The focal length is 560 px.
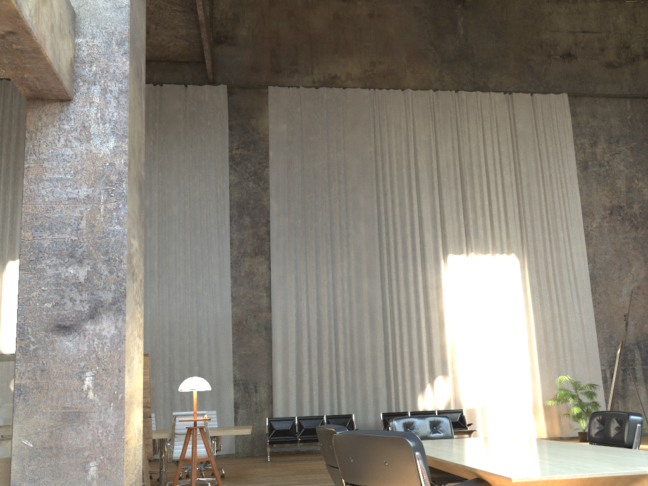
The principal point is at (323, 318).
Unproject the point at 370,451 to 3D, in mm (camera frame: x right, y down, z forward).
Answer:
(221, 632, 2637)

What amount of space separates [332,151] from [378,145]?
114cm

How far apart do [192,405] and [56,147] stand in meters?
8.60

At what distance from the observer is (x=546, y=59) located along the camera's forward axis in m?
14.6

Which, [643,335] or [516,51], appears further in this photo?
[516,51]

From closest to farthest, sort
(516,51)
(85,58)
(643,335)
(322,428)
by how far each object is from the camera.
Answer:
(322,428)
(85,58)
(643,335)
(516,51)

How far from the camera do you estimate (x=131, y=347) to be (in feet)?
13.3

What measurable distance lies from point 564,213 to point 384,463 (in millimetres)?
12982

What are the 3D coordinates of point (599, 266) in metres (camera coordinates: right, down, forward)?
(6.84, -1.29, 13.81)

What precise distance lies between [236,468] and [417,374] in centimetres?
486

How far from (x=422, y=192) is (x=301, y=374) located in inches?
208

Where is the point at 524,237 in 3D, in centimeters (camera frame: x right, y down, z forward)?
(485, -195, 1346)

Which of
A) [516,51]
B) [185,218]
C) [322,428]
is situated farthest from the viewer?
[516,51]

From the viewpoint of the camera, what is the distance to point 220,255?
12.6 meters

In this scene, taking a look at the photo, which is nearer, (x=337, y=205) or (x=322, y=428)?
(x=322, y=428)

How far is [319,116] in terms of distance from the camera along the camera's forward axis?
13.4 meters

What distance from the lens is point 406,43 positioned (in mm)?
14198

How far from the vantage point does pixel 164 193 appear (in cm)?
1268

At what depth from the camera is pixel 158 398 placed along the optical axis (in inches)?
467

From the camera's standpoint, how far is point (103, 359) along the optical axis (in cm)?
383

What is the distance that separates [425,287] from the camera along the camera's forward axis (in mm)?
13038

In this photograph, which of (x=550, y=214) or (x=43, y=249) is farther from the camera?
(x=550, y=214)

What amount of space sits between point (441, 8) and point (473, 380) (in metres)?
9.64
